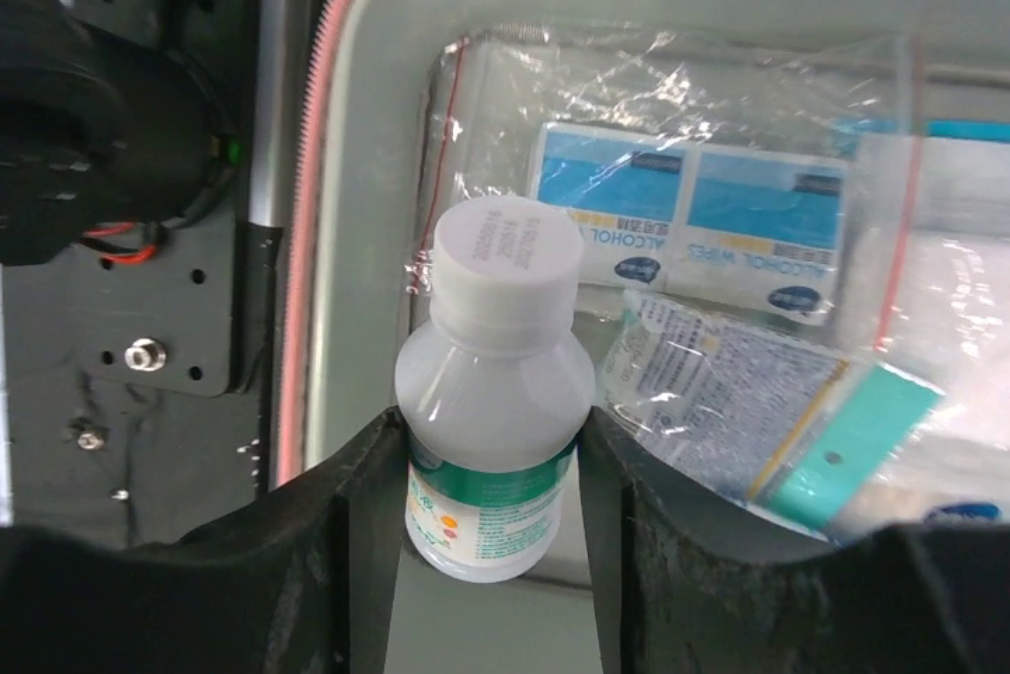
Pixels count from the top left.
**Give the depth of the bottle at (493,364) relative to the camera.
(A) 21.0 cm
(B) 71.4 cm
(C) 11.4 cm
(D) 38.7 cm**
C

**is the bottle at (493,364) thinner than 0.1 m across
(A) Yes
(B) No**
A

